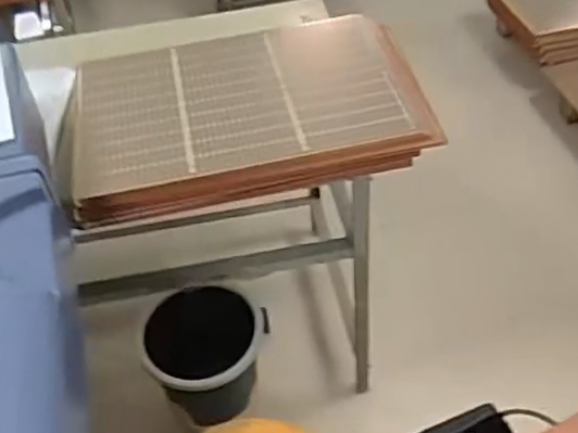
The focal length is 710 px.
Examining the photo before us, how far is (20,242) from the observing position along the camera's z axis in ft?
2.52

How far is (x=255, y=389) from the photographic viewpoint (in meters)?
1.60

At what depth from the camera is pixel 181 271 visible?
4.114 feet

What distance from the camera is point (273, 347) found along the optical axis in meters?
1.64

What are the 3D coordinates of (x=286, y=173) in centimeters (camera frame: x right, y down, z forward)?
(-0.7, -6.7, 103.5)

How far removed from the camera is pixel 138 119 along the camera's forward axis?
1.10 metres

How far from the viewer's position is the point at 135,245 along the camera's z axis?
177.4 centimetres

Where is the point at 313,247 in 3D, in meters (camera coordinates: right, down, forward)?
(0.039, 0.051, 1.261)

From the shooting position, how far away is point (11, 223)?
77.7 cm

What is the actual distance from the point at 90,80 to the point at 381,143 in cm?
50.2

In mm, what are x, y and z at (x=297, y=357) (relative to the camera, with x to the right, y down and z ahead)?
(13, 312, 1632)

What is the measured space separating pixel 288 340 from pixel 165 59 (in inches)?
28.63

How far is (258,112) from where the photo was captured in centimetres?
110.5

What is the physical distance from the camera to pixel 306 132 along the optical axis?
1.06 m
